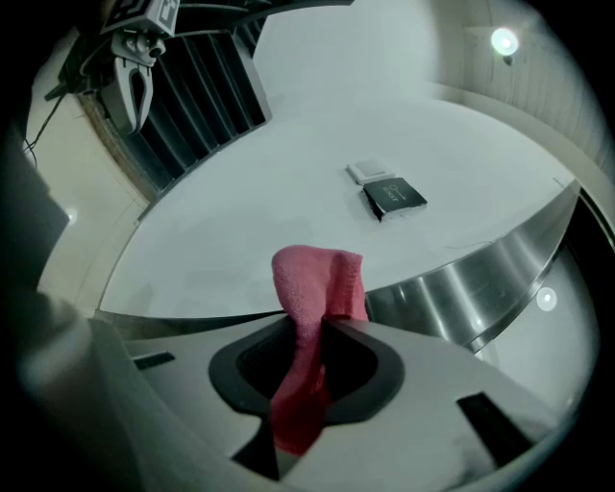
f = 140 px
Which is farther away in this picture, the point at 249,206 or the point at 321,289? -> That would be the point at 249,206.
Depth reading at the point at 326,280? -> The camera is 11.1 centimetres from the point at 326,280.
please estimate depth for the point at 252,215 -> 29.1 centimetres, roughly.
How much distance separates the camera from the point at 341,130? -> It's about 46.0 centimetres away.
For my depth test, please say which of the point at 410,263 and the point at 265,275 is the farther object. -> That's the point at 265,275.
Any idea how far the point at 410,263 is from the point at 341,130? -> I get 53.6 centimetres.
